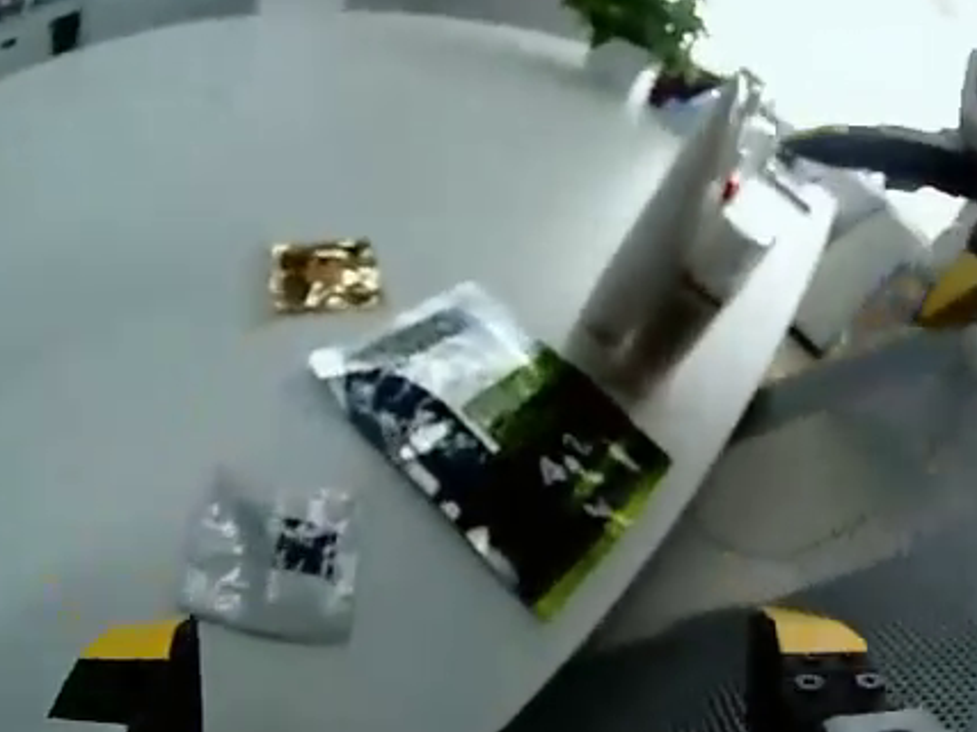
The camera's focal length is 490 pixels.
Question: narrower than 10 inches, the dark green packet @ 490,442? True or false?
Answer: true

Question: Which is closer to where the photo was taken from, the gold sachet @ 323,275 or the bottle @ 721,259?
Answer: the bottle

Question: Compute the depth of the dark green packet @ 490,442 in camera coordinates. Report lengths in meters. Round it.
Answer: approx. 0.22 meters

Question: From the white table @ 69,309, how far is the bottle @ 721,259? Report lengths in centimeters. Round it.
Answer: approx. 34 centimeters

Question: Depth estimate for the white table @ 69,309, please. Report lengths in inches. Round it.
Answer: approx. 8 inches

